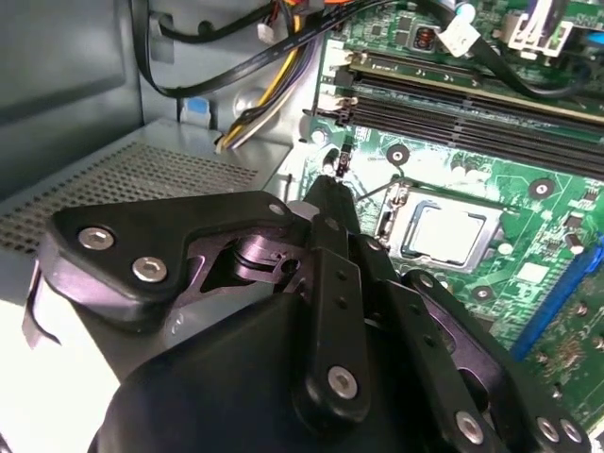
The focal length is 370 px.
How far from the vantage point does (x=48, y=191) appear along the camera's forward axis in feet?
0.488

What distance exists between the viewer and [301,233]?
12.0cm

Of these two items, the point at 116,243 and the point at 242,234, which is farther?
the point at 242,234

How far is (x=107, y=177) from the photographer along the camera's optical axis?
16.4 centimetres

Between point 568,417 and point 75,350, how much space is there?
106mm

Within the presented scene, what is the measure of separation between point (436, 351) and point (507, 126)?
5.42 inches

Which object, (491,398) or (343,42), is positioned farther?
(343,42)

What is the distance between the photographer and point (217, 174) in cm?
18.1

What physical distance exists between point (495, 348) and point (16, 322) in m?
0.134

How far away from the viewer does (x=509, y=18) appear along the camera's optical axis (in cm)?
15.1

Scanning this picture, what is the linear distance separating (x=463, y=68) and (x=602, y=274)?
0.125m

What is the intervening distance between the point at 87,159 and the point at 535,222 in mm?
231

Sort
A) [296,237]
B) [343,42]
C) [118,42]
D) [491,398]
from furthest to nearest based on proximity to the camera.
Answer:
[118,42] > [343,42] > [296,237] > [491,398]

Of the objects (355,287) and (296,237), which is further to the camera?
(296,237)

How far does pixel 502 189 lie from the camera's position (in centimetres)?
19.6

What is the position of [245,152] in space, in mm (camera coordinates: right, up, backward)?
(-30, 40, -205)

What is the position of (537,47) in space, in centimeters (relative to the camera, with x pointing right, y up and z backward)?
(9.0, 6.7, -14.1)

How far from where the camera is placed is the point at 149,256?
7.3 centimetres

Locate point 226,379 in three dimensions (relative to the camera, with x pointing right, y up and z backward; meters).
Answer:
(-0.012, -0.026, -0.062)

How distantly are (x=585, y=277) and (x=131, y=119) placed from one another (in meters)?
0.274

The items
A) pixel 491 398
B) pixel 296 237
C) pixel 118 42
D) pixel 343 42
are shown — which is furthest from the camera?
pixel 118 42

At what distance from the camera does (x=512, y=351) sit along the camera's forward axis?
24.6cm

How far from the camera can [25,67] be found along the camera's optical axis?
0.149 m
